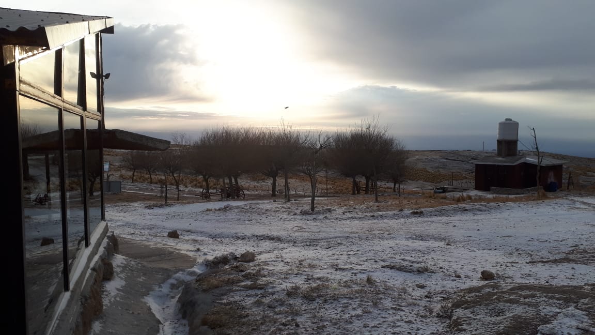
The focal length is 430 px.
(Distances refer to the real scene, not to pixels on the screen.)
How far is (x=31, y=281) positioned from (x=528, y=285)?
6351 mm

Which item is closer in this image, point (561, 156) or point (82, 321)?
point (82, 321)

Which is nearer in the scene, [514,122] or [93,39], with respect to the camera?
[93,39]

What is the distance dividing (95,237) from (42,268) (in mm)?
3622

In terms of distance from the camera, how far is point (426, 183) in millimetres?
51844

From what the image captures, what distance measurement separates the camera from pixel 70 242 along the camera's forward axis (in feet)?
15.7

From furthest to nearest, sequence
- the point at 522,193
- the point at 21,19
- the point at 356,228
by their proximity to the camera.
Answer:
the point at 522,193 → the point at 356,228 → the point at 21,19

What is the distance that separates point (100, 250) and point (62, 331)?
3489mm

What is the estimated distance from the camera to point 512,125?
1187 inches

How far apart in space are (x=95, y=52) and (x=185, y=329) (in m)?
5.06

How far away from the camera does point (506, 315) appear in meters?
5.08

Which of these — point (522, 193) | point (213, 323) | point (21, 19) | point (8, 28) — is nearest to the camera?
point (8, 28)

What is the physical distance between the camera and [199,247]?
36.4 ft

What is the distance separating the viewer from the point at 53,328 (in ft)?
12.2

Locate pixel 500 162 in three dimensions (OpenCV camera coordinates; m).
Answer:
(13.44, -0.32, 28.20)

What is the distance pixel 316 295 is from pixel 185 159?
31475 mm

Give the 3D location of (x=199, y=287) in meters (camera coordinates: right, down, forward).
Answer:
(-1.59, 1.95, 6.95)

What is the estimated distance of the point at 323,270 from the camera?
25.3 ft

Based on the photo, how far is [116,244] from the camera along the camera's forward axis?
8.83m

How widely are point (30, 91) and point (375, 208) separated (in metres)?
17.3

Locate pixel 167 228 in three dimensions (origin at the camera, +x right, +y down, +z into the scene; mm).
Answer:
(-4838, 2280, 15891)

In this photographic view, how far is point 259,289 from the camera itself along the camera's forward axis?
6.56m

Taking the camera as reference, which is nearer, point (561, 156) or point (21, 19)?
point (21, 19)
